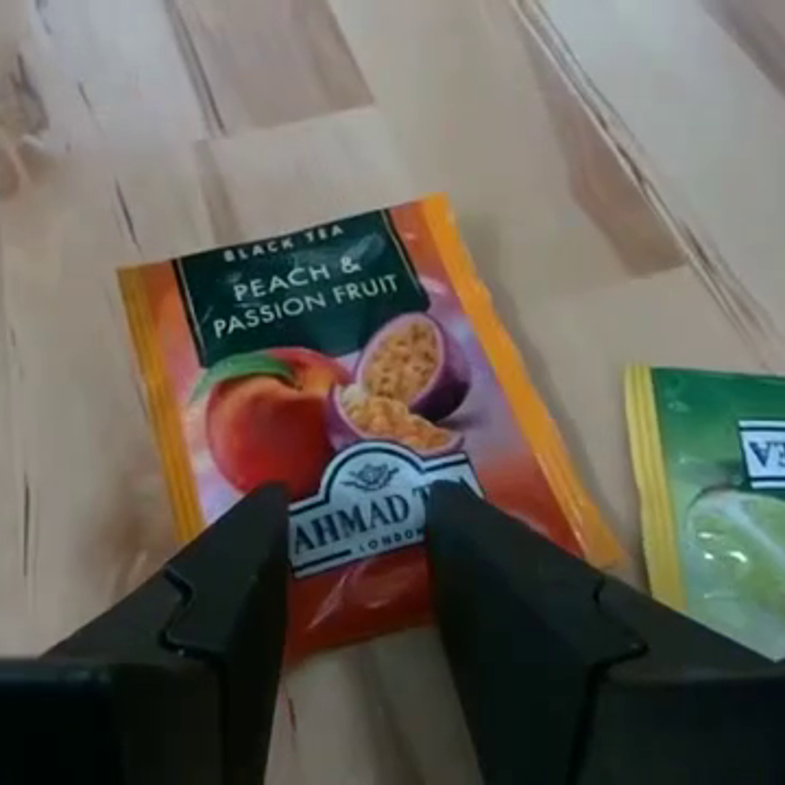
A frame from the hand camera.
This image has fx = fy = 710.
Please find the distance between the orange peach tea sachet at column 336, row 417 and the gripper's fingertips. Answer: 2.3 centimetres
